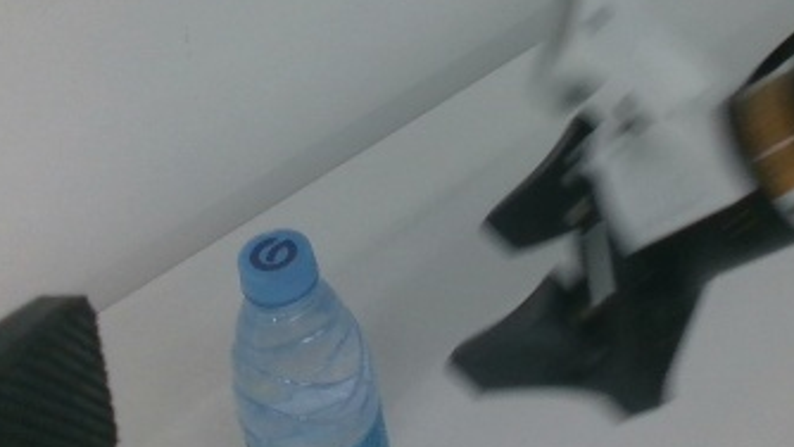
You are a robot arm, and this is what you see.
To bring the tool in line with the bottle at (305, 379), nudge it left.
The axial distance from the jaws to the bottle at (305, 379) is 0.28m.
